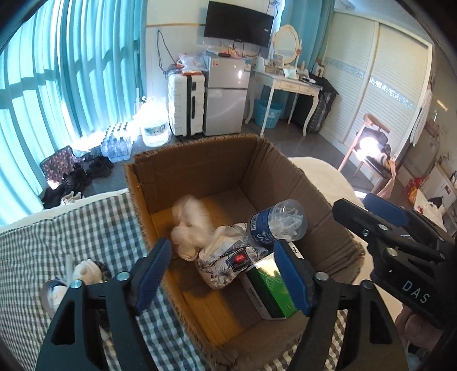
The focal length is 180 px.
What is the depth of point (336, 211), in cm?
11.6
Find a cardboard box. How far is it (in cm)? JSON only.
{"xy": [238, 175], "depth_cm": 36.2}
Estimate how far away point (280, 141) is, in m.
1.81
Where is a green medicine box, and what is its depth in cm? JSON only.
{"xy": [264, 285], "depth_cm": 20.0}
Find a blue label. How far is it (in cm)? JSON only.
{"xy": [259, 227], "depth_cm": 26.9}
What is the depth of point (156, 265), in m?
0.09
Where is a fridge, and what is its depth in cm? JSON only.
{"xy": [227, 75], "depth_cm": 126.1}
